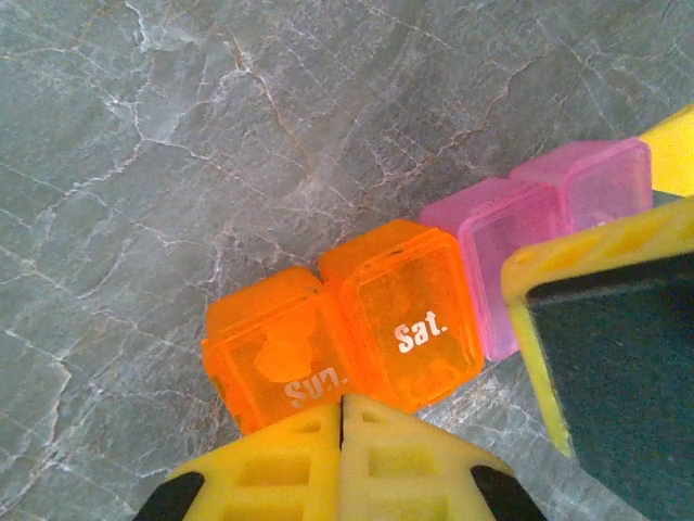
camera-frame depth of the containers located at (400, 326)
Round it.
0.09 m from the camera.
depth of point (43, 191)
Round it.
0.10 m from the camera.
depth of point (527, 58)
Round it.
0.13 m from the camera.
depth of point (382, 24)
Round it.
0.12 m from the camera.
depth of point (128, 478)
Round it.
0.10 m from the camera.
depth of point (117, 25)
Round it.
0.11 m from the camera.
